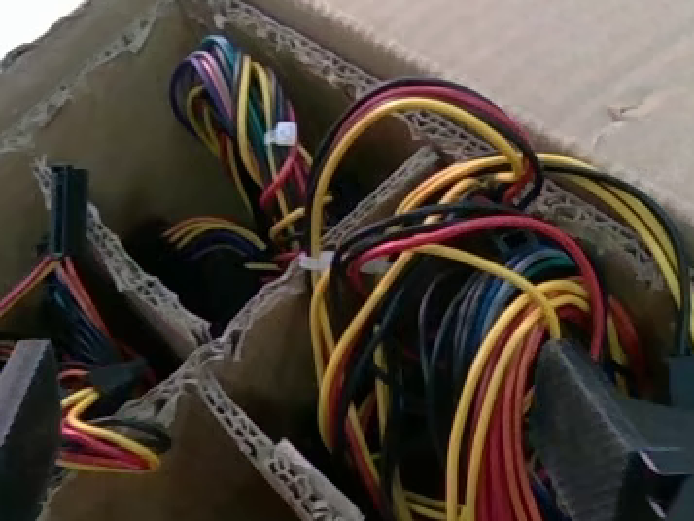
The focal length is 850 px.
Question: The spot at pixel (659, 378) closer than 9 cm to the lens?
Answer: no

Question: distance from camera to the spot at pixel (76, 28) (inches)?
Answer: I'd say 9.6 in.

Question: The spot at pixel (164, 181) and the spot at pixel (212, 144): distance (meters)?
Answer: The distance is about 0.021 m.

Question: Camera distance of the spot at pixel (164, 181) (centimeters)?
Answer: I'd estimate 27.7 cm.

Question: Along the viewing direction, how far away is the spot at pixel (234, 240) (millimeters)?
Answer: About 280 mm from the camera.

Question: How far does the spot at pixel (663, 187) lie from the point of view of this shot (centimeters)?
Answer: 17.0 cm.

